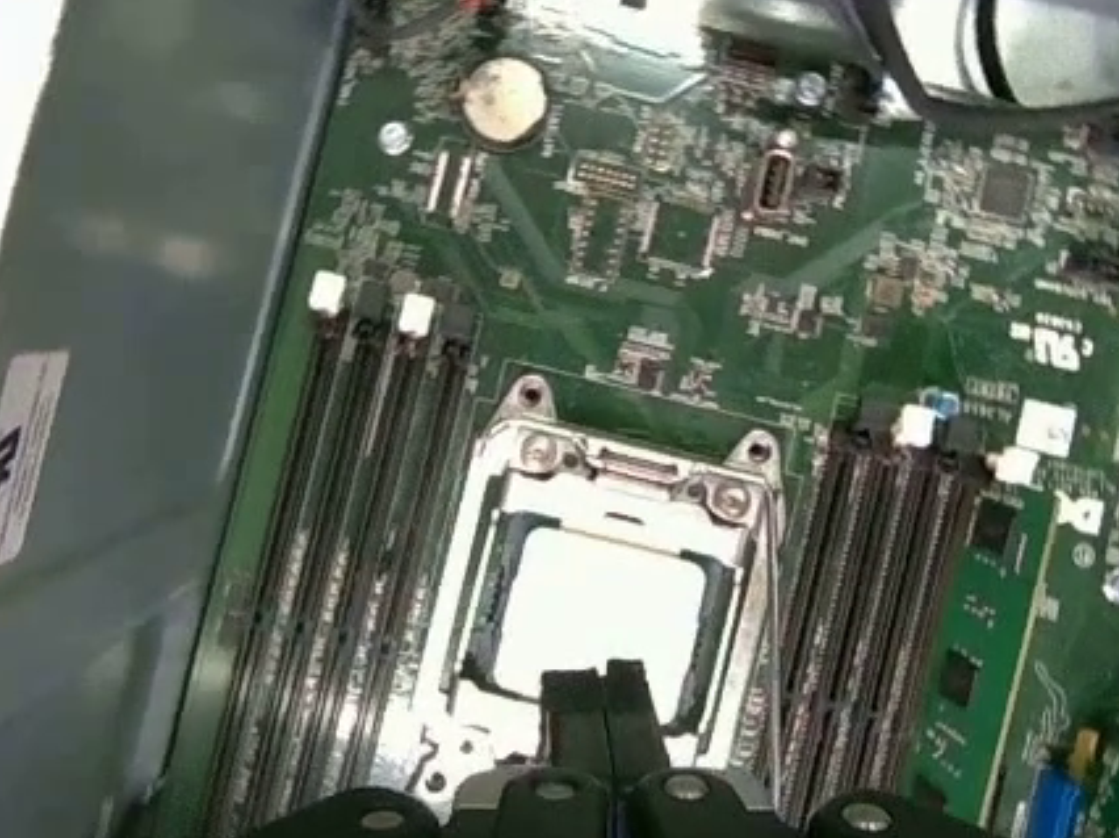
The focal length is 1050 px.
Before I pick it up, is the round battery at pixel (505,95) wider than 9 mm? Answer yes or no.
yes
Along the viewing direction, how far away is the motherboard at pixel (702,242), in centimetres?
approx. 25.0 cm
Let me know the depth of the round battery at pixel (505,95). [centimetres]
approx. 24.5 cm
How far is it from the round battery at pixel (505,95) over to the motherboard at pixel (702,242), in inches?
approx. 2.3 in
